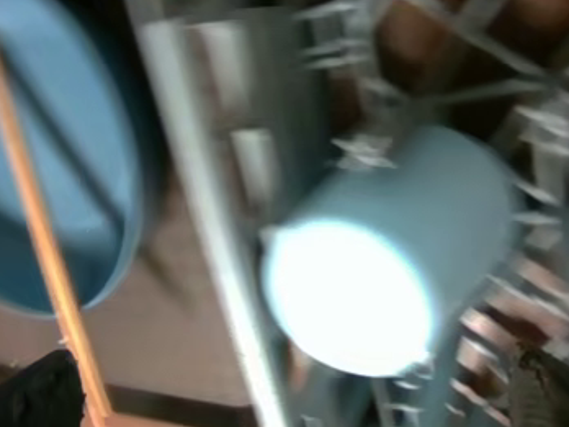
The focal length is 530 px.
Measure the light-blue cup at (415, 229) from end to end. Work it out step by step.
Actual span ~ 10.2 cm
Opposite edges: (299, 346), (493, 152)
Span in the image = sqrt((493 - 299)**2 + (346 - 152)**2) = 274 px
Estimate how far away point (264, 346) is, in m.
0.192
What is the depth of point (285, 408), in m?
0.202
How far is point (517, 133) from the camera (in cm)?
21.2
